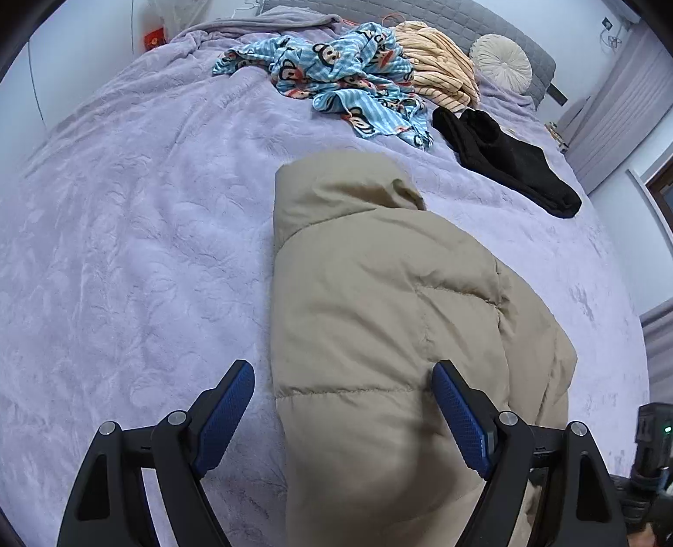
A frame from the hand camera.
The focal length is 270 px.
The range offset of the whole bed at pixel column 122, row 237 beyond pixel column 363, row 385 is 11.0 cm.
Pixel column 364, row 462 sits 8.9 cm from the camera.
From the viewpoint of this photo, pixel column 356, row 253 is 13.1 cm away.
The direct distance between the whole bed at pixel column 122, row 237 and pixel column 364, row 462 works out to 29.2 cm.
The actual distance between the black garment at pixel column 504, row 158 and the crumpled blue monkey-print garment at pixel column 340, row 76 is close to 38.2 cm.
